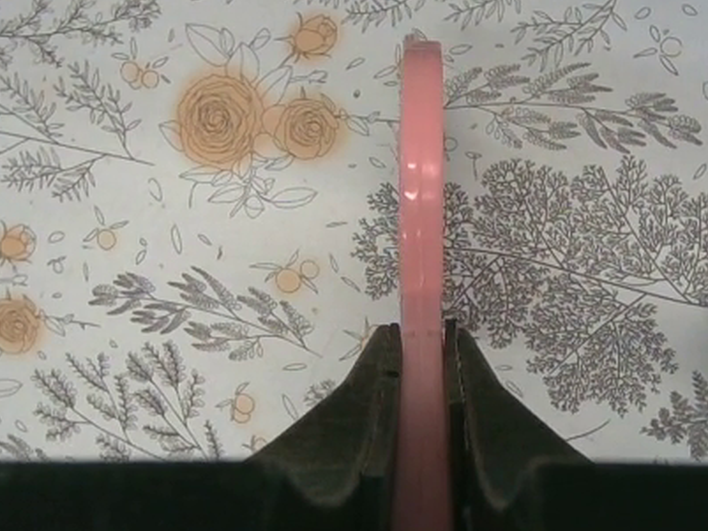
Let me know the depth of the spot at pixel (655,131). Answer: Around 10.5 inches.
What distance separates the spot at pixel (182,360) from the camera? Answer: I'd say 12.9 inches.
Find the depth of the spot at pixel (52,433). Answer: Looks like 13.6 inches.
